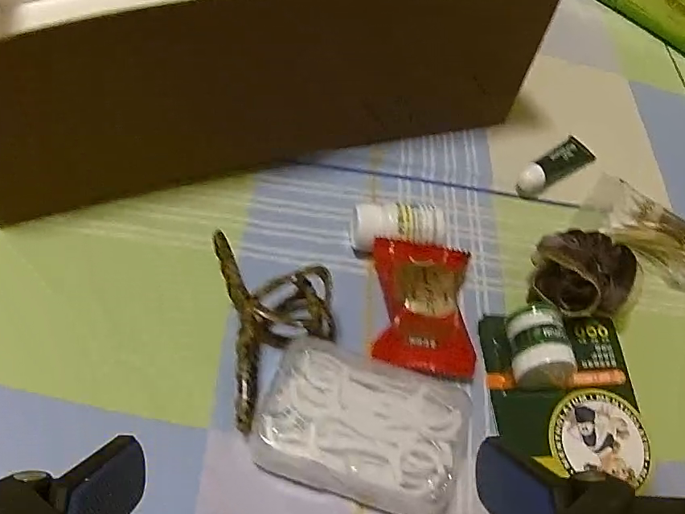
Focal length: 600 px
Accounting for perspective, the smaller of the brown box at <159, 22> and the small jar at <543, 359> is the small jar.
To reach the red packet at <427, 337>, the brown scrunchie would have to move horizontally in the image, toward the left.
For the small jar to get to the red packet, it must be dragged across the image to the left.
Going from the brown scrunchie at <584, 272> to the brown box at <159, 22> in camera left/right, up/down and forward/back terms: 8.0 inches to the left, 4.3 inches up and 1.6 inches back.
